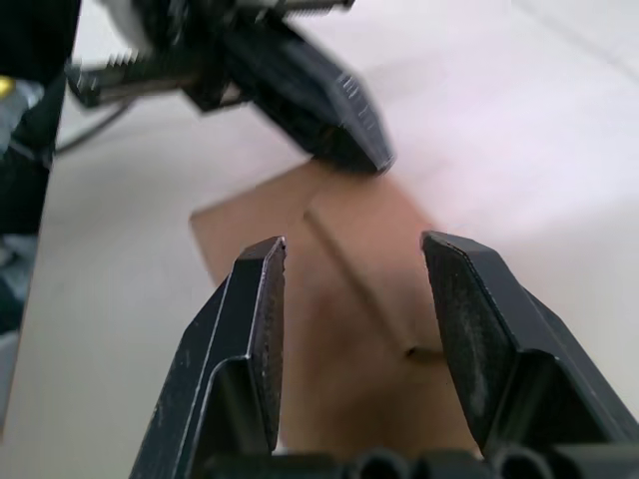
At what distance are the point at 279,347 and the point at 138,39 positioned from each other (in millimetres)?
137

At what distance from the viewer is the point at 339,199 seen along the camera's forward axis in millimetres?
134

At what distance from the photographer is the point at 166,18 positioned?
13.9 cm

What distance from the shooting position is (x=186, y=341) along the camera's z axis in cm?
6.3

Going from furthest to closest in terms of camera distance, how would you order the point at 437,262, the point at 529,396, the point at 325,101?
the point at 325,101 → the point at 437,262 → the point at 529,396

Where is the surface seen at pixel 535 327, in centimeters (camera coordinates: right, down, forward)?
(3.4, 1.4, 6.1)

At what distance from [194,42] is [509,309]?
139 mm

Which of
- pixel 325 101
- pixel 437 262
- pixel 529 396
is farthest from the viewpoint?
pixel 325 101

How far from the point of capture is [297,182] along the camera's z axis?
0.444 ft

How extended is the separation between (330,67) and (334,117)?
2.1 centimetres

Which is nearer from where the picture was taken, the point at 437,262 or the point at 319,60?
the point at 437,262

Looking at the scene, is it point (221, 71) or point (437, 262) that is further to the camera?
point (221, 71)

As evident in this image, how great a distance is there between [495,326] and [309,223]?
73 millimetres

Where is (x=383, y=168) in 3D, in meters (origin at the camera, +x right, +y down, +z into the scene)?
(0.021, -0.022, 0.129)

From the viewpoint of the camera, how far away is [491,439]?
6.7cm

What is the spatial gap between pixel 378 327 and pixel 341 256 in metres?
0.023

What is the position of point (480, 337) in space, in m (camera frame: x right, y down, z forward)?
(0.028, 0.018, 0.068)

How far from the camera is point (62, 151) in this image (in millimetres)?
271

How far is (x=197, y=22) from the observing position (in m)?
0.139

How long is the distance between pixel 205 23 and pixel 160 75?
0.082 feet

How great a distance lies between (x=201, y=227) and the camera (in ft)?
0.414

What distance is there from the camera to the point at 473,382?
70mm
